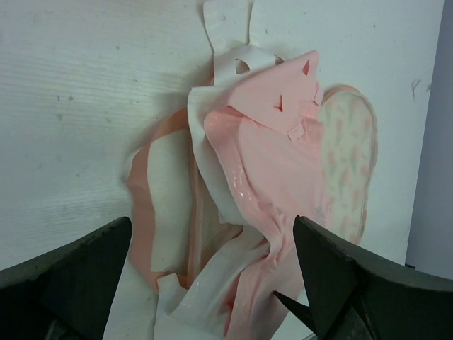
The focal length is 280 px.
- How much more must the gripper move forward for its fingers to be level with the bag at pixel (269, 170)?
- About 9.5 centimetres.
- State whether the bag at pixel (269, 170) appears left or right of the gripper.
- Right.
